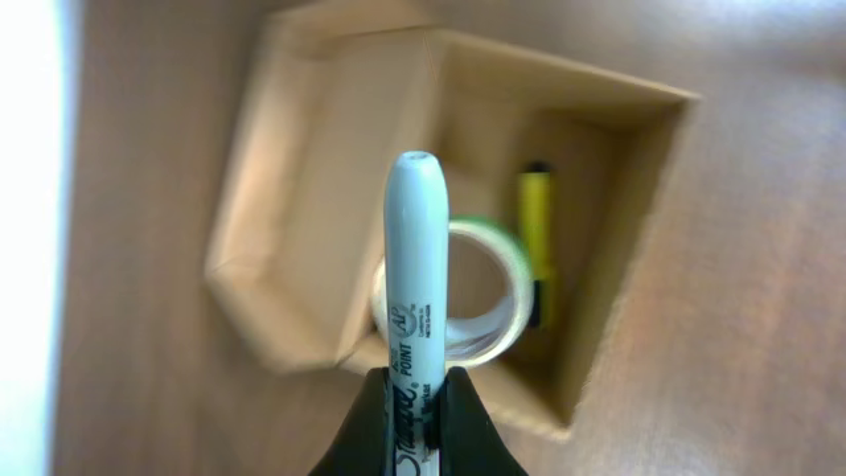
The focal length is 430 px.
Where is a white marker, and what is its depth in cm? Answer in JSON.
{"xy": [415, 191], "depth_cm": 7.2}
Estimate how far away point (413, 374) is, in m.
0.083
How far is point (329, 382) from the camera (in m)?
0.360
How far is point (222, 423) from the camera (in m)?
0.379
